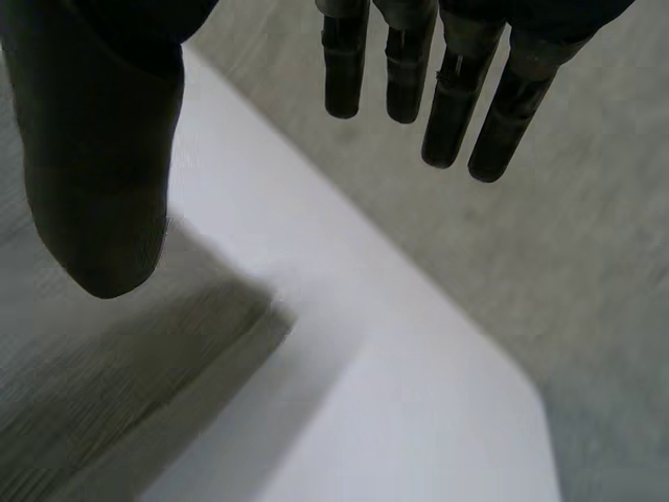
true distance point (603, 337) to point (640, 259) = 4.3 in
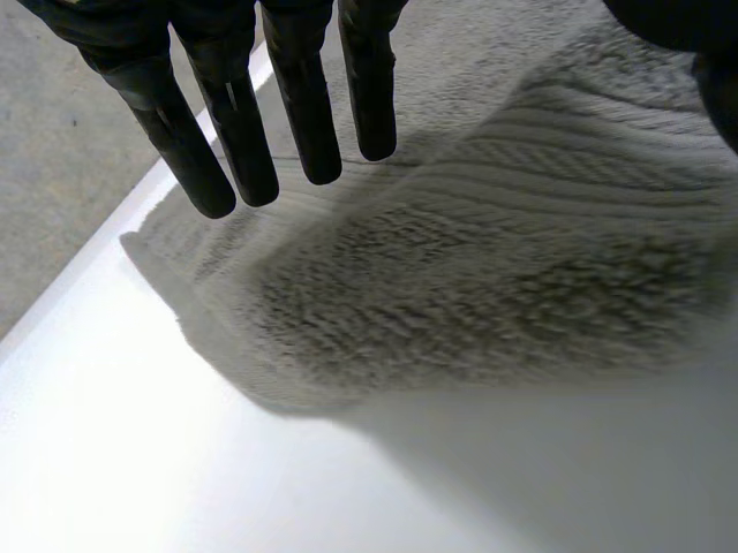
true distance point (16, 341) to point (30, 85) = 11.9 in
